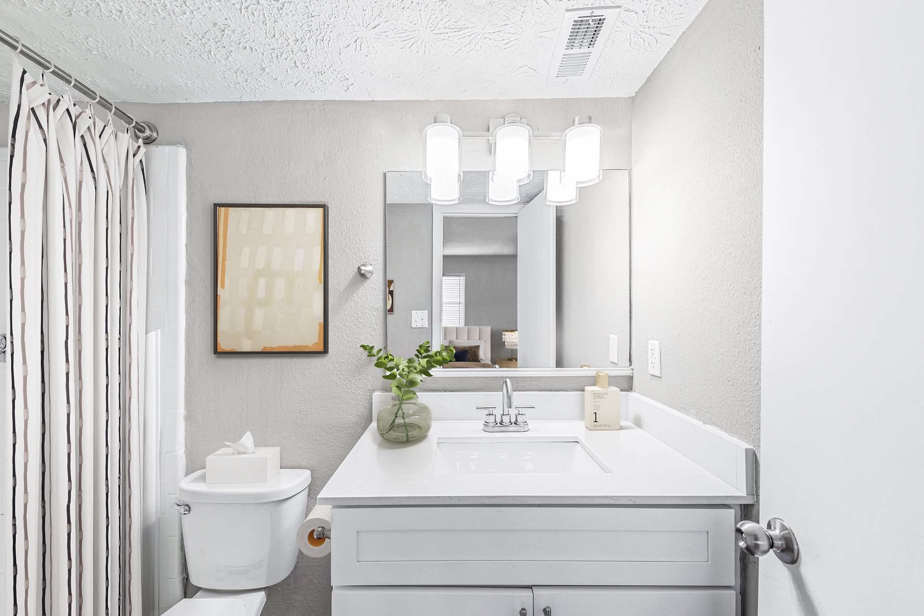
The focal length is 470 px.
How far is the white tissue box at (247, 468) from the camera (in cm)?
150.3
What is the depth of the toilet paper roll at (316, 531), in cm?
118.9
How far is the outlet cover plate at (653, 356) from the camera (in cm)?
149.7
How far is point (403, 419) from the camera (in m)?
1.456
